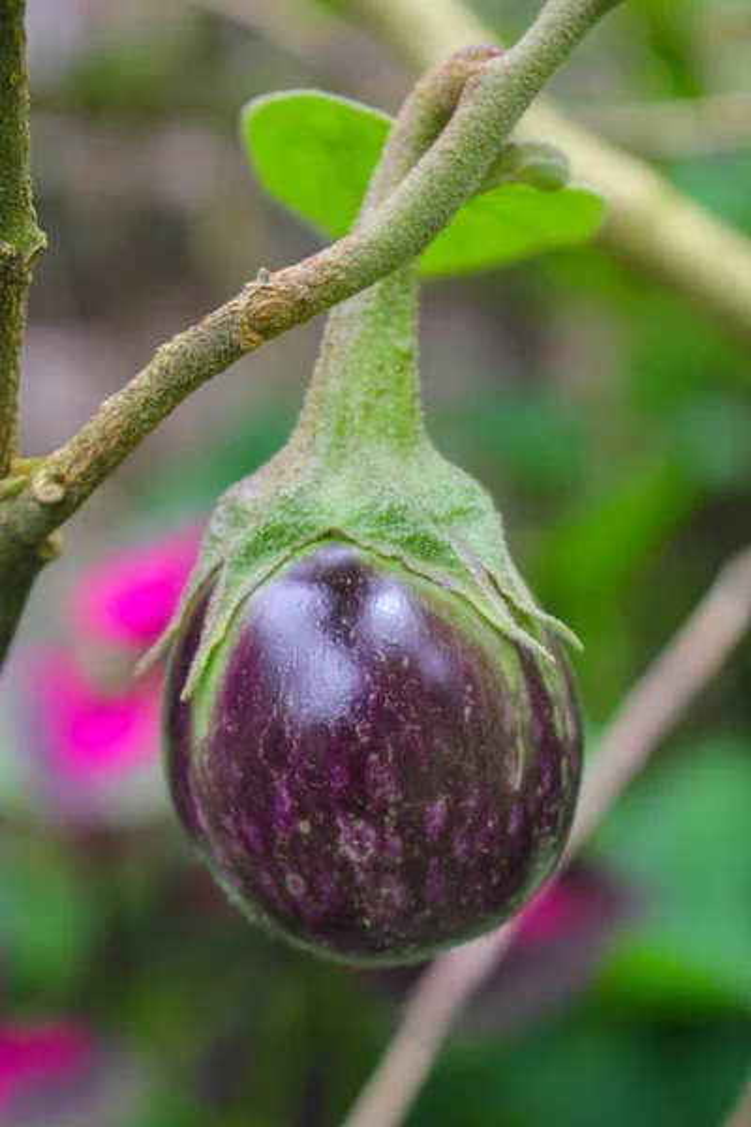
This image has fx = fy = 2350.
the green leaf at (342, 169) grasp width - 19 mm
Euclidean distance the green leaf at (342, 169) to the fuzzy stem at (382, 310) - 42 mm
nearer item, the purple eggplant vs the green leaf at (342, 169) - the purple eggplant
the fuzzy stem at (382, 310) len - 55 mm
